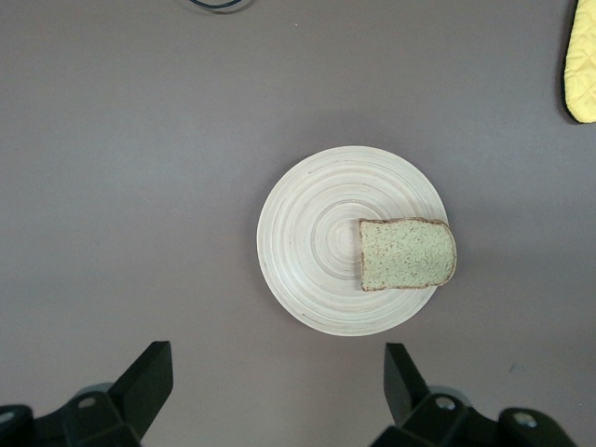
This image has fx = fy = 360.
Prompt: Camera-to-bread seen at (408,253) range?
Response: Maybe 55.8 centimetres.

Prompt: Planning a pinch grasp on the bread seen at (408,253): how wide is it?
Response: roughly 14.1 centimetres

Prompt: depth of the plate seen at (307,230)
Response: That's 59.2 centimetres.

